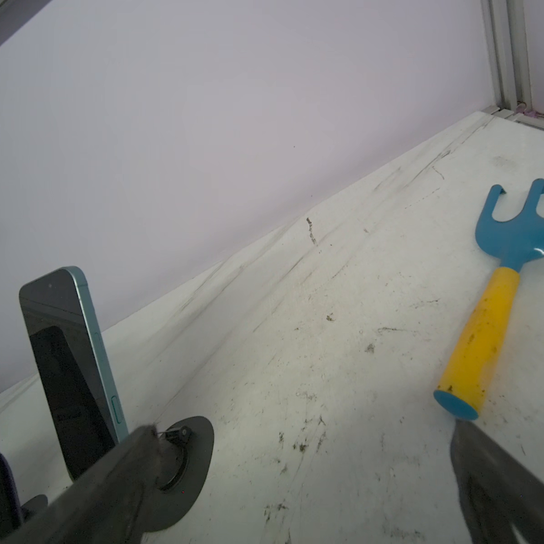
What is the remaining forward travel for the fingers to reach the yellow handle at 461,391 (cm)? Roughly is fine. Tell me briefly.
Something like 6 centimetres.
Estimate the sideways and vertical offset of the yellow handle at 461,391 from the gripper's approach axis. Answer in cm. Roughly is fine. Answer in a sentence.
Move 9 centimetres right and 5 centimetres down.
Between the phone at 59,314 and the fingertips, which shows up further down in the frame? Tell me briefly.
The fingertips are further down in the frame.
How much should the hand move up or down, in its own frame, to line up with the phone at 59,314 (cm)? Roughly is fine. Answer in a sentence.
Go 3 centimetres down.
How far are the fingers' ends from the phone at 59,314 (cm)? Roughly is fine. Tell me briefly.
Roughly 20 centimetres.
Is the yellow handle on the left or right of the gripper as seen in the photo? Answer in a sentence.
For the yellow handle, it's right.
